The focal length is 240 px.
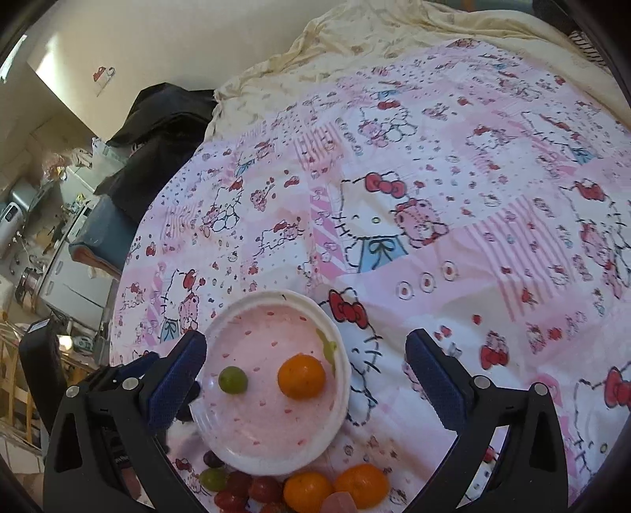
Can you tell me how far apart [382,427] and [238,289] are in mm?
231

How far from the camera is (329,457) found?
161 mm

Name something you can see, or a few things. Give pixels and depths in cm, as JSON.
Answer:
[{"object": "pink plate", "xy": [343, 379], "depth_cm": 18.2}, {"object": "orange mandarin", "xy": [301, 375], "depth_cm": 19.1}, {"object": "green grape", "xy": [233, 379], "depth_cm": 23.0}]

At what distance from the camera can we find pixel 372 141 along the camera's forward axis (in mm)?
318

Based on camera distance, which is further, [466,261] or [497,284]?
[466,261]

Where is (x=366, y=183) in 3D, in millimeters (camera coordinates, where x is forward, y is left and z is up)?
(281, -74, 96)

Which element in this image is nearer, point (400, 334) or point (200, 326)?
point (400, 334)

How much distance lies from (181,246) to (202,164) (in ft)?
0.969

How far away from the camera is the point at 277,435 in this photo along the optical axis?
196mm

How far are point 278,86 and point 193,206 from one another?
0.690 m

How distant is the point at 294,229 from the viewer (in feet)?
1.021

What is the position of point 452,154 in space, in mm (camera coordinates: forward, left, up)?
(236, -180, 132)

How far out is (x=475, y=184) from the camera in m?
0.202

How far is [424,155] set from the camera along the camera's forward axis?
0.847 feet

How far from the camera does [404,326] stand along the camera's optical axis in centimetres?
18.6

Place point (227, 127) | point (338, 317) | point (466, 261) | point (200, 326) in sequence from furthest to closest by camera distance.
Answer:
point (227, 127), point (200, 326), point (338, 317), point (466, 261)

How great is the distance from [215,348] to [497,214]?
34.3 centimetres

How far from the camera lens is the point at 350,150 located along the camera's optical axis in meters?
0.328
